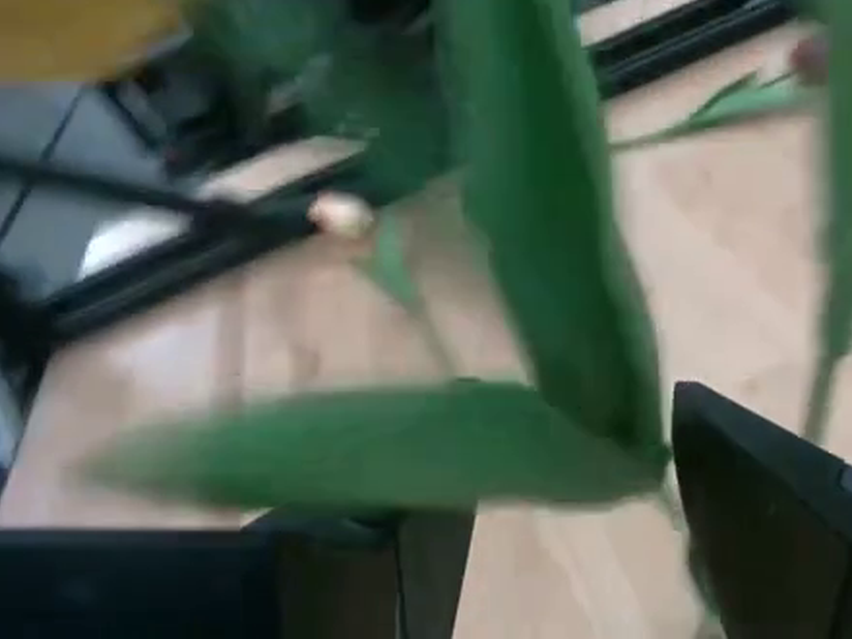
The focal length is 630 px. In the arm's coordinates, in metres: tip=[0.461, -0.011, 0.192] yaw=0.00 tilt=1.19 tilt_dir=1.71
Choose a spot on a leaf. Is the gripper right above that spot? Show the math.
Leaf: pixel (461, 444)
Spot straight below the gripper: below the picture
Error right in the picture ≈ -0.011 m
Error up in the picture ≈ -0.021 m (measured in the arm's xy plane; from this camera angle, the point appears above the landing spot)
Picture right, in the arm's axes = (cos(yaw), sin(yaw)) = (cos(0.00), sin(0.00)) = (1.000, 0.000)
Picture up, in the arm's axes = (-sin(yaw), cos(yaw)) = (0.000, 1.000)
Move = error right × picture right + error up × picture up = -0.011 × (1.000, 0.000) + (-0.021) × (0.000, 1.000) = (-0.011, -0.021) m
New position = tip + move = (0.461, -0.011) + (-0.011, -0.021) = (0.450, -0.032) m
Length of the move = √((-0.011)² + (-0.021)²) = 0.024 m
Lined up (within 0.02 m)? 0.024 ≥ 0.02, so no
